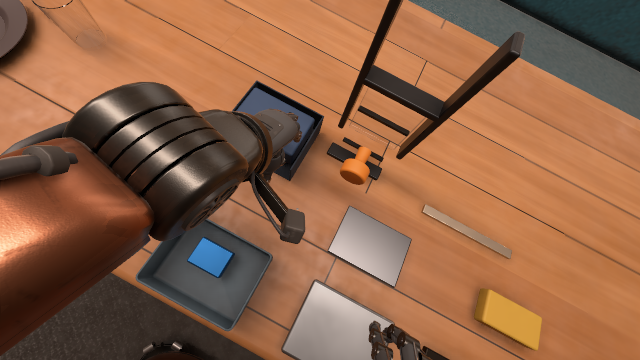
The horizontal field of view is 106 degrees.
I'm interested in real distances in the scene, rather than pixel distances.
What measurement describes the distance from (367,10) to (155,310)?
135.0cm

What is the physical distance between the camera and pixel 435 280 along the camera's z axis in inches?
18.14

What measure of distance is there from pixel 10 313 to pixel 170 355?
981 mm

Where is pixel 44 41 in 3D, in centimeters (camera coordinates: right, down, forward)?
(-56.7, -28.5, 49.9)

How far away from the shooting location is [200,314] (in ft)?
1.136

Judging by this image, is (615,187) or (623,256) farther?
(615,187)

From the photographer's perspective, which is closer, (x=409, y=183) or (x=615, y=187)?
(x=409, y=183)

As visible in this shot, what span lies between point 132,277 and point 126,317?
0.876m

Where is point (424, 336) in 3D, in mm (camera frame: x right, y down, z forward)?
(184, 275, 426)

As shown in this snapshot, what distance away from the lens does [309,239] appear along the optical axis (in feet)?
1.478

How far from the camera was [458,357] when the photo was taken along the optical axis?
42.4 centimetres

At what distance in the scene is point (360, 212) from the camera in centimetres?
47.6

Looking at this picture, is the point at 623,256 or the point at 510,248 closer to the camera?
the point at 510,248

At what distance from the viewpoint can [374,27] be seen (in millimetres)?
654

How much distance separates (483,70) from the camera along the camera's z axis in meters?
0.235

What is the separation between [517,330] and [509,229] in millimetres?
192

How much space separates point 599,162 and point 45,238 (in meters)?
0.971

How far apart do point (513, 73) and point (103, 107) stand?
894 mm

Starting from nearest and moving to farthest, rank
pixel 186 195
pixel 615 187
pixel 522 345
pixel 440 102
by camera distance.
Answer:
pixel 186 195, pixel 440 102, pixel 522 345, pixel 615 187

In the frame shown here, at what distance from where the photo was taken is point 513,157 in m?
0.583

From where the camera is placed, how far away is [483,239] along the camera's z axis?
49.4 centimetres

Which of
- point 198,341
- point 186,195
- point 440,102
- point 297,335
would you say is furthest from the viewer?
point 198,341

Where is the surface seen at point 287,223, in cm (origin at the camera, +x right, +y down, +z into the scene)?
(-2.6, 3.5, 19.7)
